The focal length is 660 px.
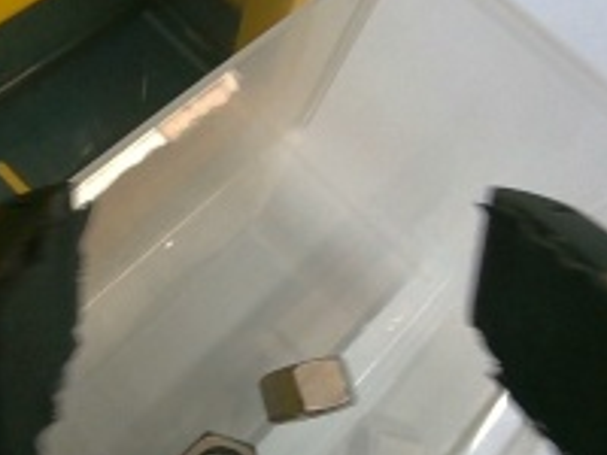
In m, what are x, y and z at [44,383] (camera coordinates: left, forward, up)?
(0.032, 0.078, -0.019)

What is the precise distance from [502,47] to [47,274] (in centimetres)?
10.3

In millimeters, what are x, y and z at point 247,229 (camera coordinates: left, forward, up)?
(19, 213, 0)

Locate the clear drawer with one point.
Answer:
(365, 301)

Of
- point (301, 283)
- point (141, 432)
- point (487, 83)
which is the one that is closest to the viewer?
point (487, 83)

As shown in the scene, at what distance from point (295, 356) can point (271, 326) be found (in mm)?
12

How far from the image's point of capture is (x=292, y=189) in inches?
8.75

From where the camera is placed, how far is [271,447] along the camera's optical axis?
189 millimetres

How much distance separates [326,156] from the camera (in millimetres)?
205

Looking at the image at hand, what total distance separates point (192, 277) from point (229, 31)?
0.249ft

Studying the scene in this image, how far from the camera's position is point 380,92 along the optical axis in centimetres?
17.1

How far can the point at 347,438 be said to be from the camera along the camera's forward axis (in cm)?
19.6

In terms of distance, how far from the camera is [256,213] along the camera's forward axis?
0.216 m

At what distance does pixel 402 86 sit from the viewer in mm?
165

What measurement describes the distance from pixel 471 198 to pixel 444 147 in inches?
0.63

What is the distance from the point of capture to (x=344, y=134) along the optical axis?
193mm

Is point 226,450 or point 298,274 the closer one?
point 226,450

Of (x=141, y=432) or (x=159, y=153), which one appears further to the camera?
(x=141, y=432)
